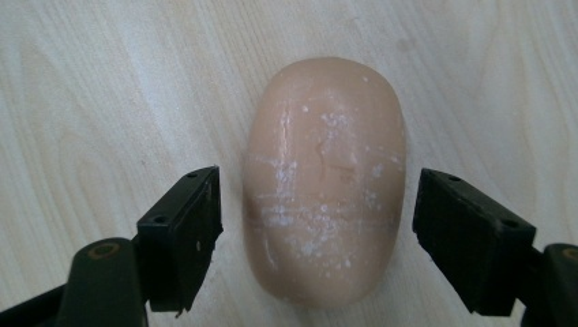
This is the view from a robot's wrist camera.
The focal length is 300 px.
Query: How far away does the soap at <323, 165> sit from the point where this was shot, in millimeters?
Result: about 99 millimeters
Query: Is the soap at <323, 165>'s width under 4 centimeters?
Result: no
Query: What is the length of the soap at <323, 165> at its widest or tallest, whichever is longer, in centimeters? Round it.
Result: about 9 centimeters
